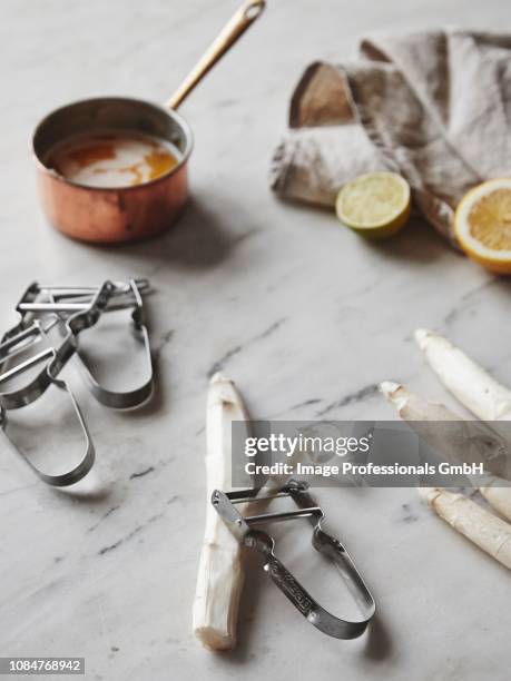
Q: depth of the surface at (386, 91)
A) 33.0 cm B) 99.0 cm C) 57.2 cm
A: B)
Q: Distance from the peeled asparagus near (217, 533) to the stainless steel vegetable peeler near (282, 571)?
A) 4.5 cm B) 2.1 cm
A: A)
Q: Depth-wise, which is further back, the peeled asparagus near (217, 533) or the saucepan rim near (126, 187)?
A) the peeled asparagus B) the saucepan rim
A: B)
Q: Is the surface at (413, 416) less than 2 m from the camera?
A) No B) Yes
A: B)
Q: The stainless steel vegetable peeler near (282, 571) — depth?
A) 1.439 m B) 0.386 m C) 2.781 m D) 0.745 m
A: D)
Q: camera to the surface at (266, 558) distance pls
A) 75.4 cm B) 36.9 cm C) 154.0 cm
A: A)
